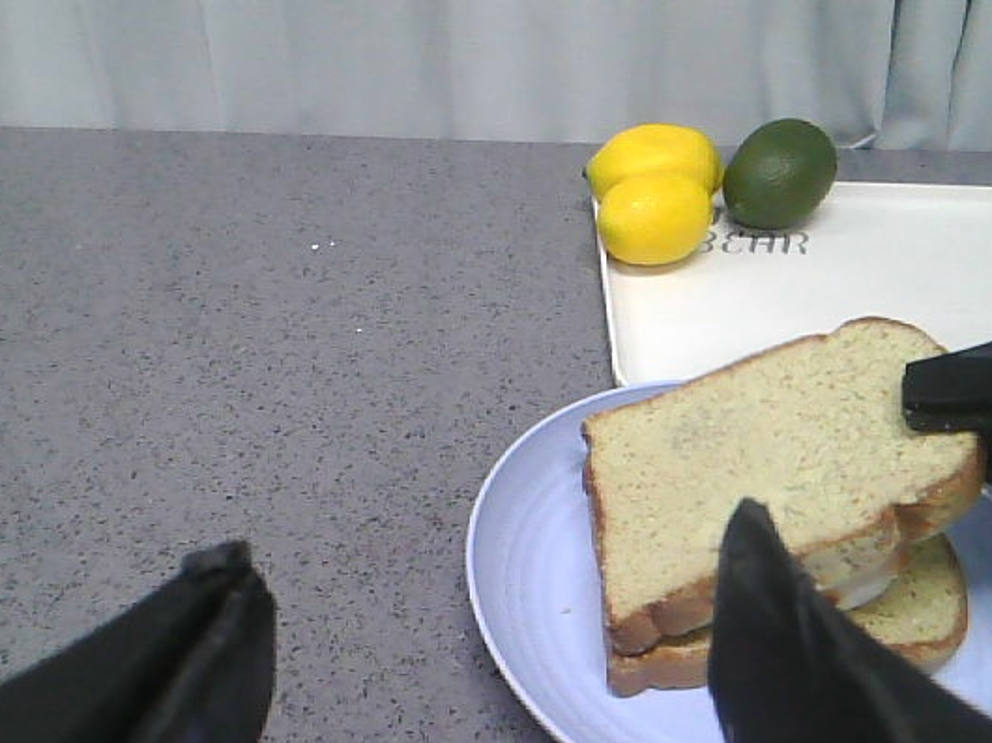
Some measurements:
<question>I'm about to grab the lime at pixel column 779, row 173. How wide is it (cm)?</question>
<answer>6.5 cm</answer>
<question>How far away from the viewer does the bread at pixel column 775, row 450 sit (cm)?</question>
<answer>34.0 cm</answer>
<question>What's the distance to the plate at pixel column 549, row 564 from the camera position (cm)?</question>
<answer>38.2 cm</answer>
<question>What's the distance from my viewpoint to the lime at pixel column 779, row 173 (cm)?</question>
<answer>58.8 cm</answer>
